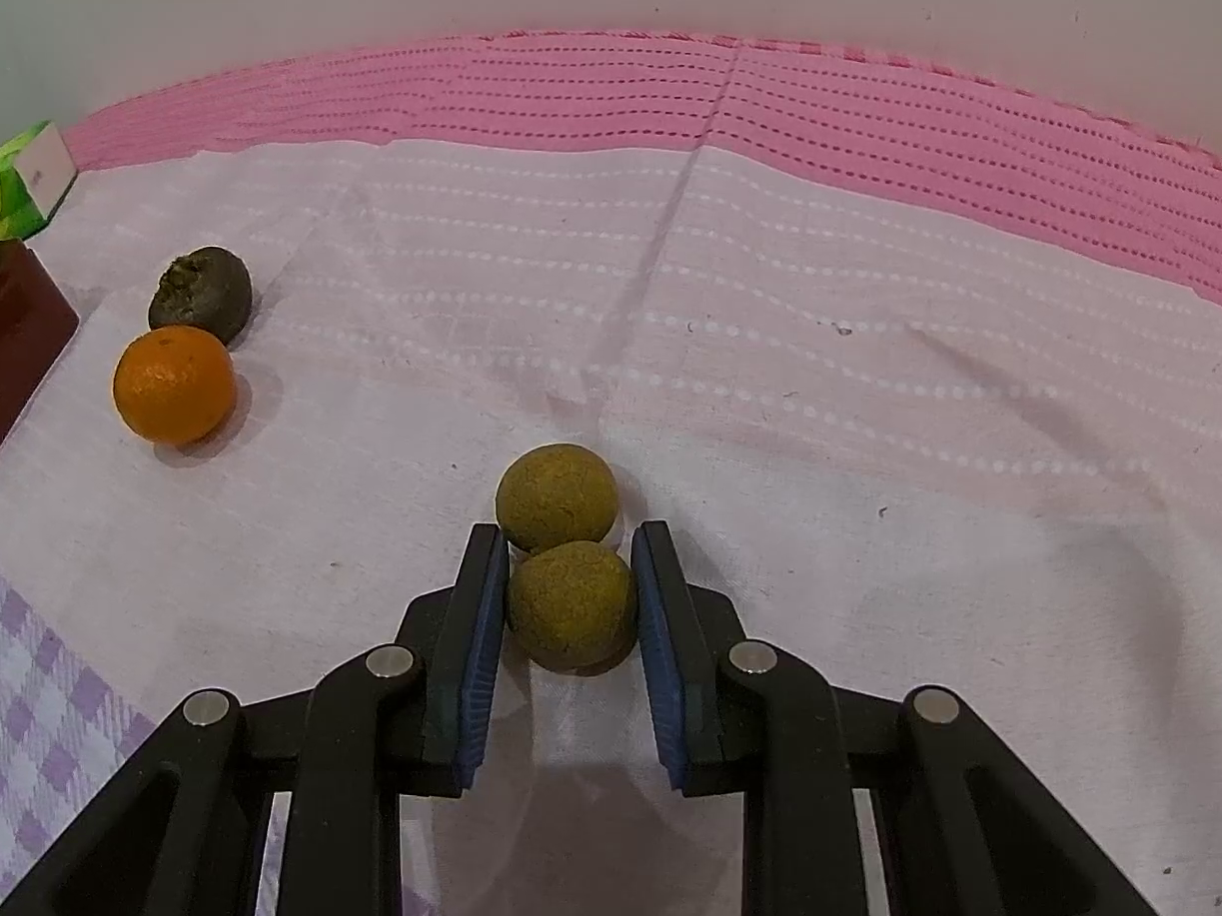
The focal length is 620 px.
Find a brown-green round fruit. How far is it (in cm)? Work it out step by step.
Pixel: (560, 490)
Edges: (496, 508), (615, 484)
Size in pixels = √((615 - 496)² + (508 - 484)²) = 121 px
True size ≈ 2.4 cm
Depth = focal length · true size / size in pixels = 620 · 2.4 / 121 = 12.3 cm
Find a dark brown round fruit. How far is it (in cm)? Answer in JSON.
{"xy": [204, 292], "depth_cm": 18.4}
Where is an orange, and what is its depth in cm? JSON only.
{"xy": [176, 378], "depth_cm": 15.1}
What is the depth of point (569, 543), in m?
0.114
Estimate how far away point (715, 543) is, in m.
0.131
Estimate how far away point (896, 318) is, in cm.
16.9
